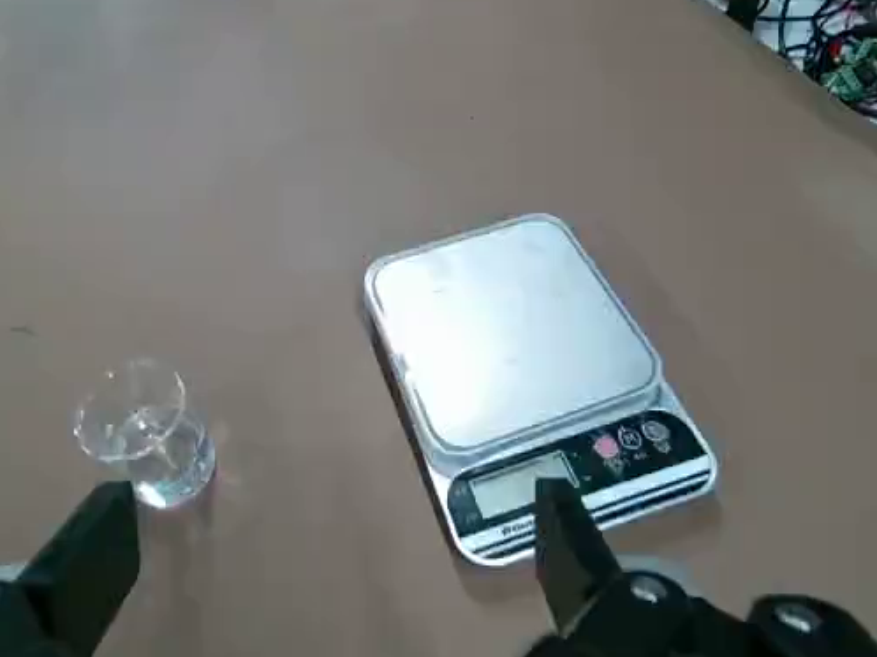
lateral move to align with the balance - 0.091 m to the right.
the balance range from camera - 0.384 m.
